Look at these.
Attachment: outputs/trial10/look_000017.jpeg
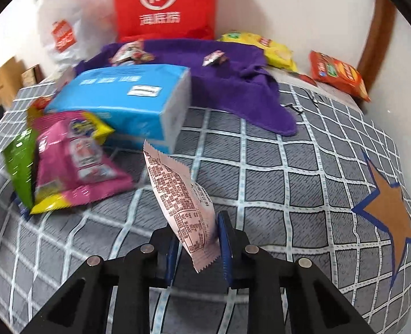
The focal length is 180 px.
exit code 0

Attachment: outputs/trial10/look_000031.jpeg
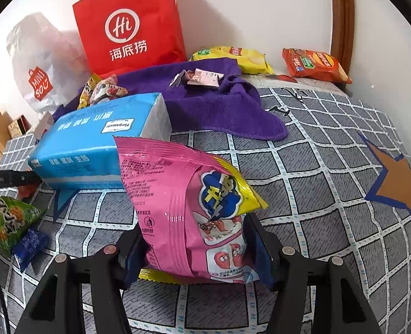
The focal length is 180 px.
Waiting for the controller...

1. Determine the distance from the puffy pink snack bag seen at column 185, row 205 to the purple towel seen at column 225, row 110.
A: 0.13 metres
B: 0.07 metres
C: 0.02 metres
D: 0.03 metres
A
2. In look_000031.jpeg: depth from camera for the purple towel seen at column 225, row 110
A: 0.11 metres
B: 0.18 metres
B
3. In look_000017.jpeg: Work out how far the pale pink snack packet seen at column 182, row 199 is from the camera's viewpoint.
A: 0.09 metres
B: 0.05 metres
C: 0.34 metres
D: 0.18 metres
A
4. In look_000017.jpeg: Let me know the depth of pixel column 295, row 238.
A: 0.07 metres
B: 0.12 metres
B
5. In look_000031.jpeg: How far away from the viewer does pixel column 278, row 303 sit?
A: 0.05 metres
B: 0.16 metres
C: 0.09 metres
A
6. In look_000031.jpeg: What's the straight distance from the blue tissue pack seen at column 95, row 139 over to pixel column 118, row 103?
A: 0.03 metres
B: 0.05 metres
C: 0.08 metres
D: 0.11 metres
B
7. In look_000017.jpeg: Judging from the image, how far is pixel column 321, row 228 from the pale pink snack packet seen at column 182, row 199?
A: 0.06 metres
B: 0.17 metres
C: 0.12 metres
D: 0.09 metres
C
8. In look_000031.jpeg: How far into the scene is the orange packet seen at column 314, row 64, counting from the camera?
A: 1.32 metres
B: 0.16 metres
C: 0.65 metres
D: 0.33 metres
D
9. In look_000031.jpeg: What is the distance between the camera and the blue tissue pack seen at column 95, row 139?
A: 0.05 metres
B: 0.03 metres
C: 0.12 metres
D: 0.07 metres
C
